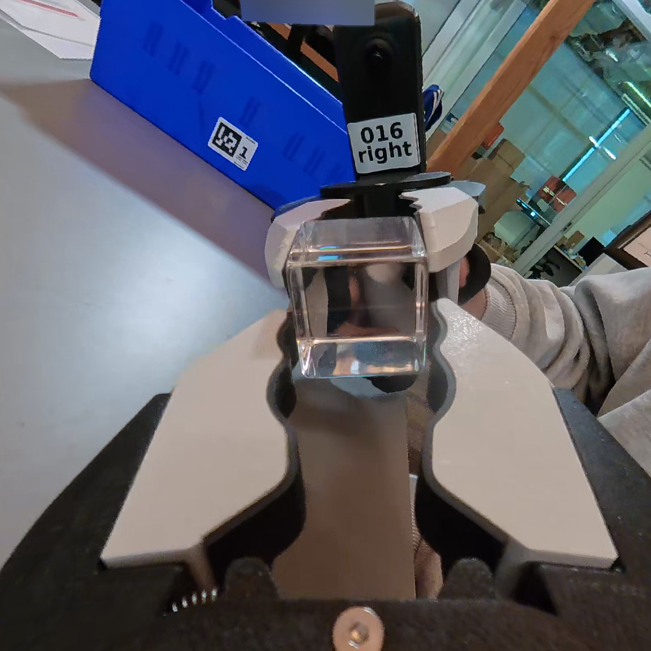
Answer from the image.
line length the blue bin @ 196,94 to the spot at pixel 517,65	268.3 centimetres
the blue bin @ 196,94 distance from lens	40.2 centimetres
the spot at pixel 240,372 camera distance	9.9 centimetres
